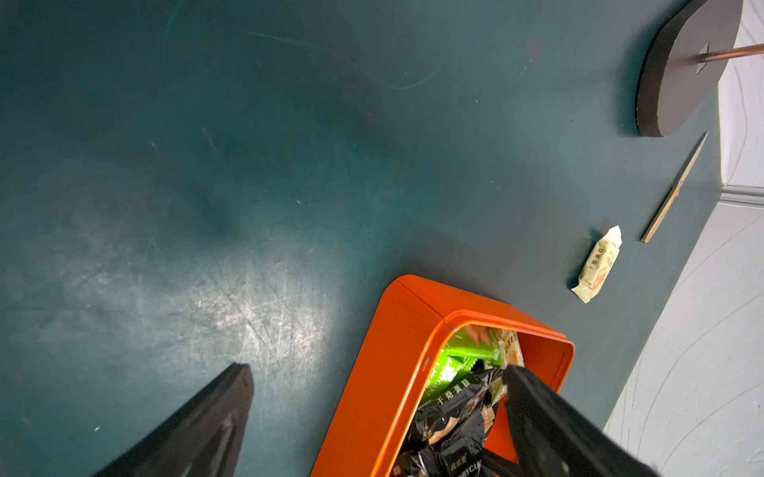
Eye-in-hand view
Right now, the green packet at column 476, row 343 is 11.4 centimetres from the gripper tips.
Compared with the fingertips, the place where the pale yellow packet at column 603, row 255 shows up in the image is higher.
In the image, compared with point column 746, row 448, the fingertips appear higher.
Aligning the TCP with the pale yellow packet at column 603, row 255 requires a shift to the right.
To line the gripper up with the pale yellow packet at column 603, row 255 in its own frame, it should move 27.0 centimetres to the right and 8.1 centimetres down.
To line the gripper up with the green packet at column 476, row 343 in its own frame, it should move 6.7 centimetres to the right and 6.0 centimetres down.
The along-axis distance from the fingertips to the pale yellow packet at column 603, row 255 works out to 21.1 centimetres.
